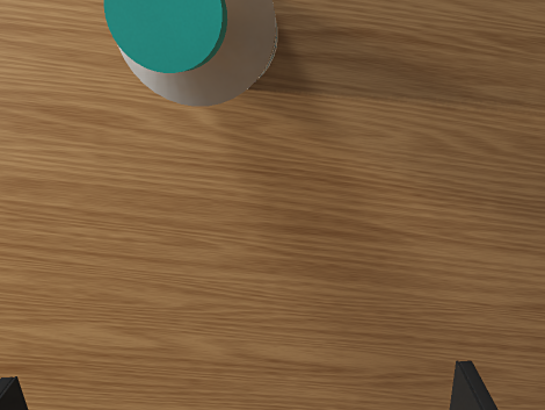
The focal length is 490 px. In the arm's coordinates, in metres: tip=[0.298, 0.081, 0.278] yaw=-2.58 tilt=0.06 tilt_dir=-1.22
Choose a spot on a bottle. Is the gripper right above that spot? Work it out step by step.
Bottle: pixel (191, 28)
Spot straight below the gripper: (266, 195)
Offset right in the image: about -0.010 m
Offset up in the image: about 0.088 m
Image right, in the arm's axes = (cos(yaw), sin(yaw)) = (cos(-2.58), sin(-2.58)) = (-0.846, -0.533)
Image up, in the arm's axes = (-sin(yaw), cos(yaw)) = (0.533, -0.846)
Move = offset right * image right + offset up * image up = -0.010 * (-0.846, -0.533) + 0.088 * (0.533, -0.846) = (0.055, -0.069) m
Goal = tip + move = (0.298, 0.081) + (0.055, -0.069) = (0.353, 0.012) m
Distance to move = sqrt(0.055^2 + (-0.069)^2) = 0.088 m
Lined up (within 0.02 m)? 0.088 >= 0.02, so no
